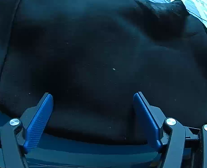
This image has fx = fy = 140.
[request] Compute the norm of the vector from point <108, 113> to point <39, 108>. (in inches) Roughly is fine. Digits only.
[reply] 2
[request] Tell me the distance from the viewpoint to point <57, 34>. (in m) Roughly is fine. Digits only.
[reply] 0.12
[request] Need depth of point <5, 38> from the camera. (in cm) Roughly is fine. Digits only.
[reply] 10
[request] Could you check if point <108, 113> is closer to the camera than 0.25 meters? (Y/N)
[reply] Y
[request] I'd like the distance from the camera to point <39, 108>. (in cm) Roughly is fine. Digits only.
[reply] 9
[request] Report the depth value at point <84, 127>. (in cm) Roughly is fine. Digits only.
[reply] 11
